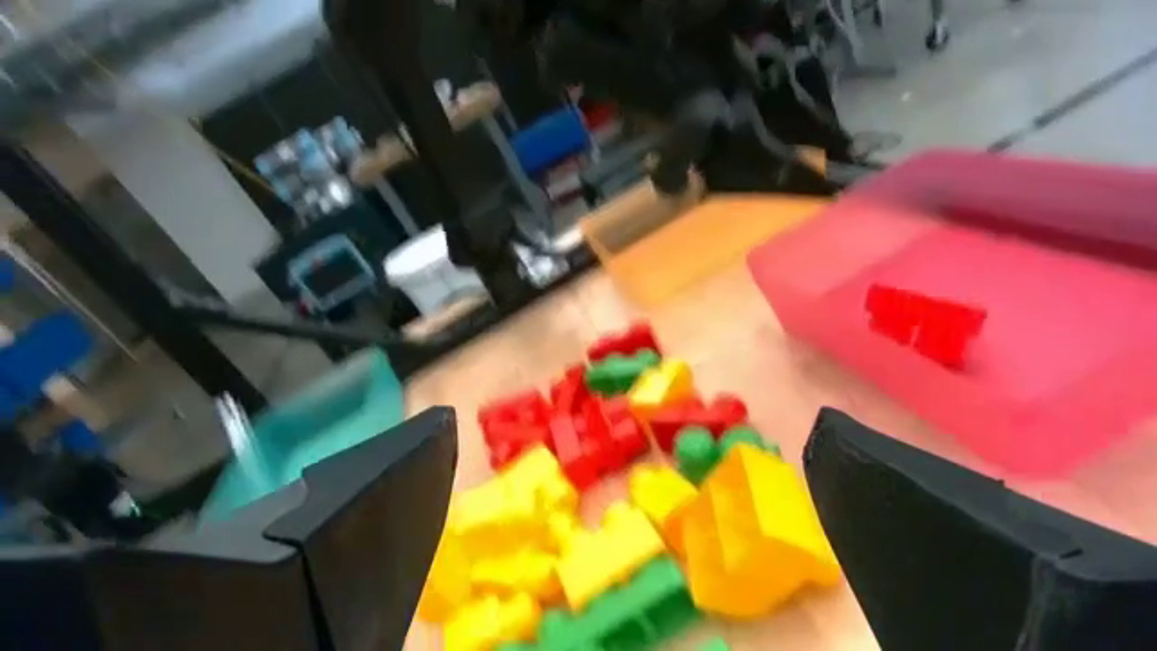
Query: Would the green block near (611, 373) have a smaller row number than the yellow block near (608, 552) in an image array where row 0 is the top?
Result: yes
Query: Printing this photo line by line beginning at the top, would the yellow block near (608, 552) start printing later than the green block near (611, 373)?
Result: yes
